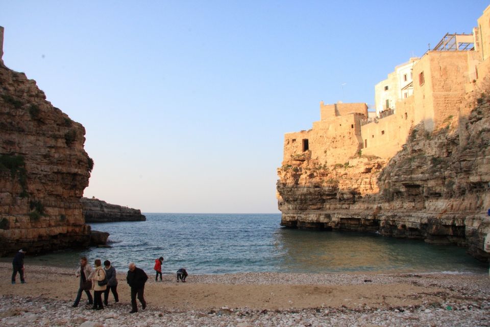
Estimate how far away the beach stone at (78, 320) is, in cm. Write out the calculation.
Opposite edges: (71, 319), (85, 321)
Actual span ≈ 31.0 cm
Apparent span = √((85 − 71)² + (321 − 319)²) = 14 px
Focal length ≈ 350 px
Distance = focal length × actual span ÷ apparent span = 350 × 31.0 ÷ 14 = 775.0 cm
